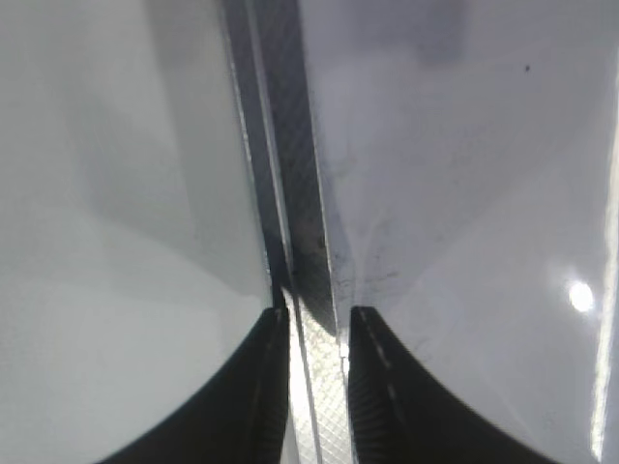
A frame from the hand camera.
The range from the camera to the surface at column 595, row 270 is 13.7 cm.
distance from the surface at column 43, row 285 to the surface at column 25, row 112 is roughly 4.1 cm
Taking depth into account, the surface at column 274, row 122 and the surface at column 90, row 140 are 4.0 cm apart.
Ranking the surface at column 508, row 363 and the surface at column 43, row 285 by depth, the farther comes out as the surface at column 508, row 363.
The distance from the camera to the surface at column 25, row 112 comes out to 10.1 cm.
Measured from the camera, the surface at column 574, row 126 is 12.0 cm away.
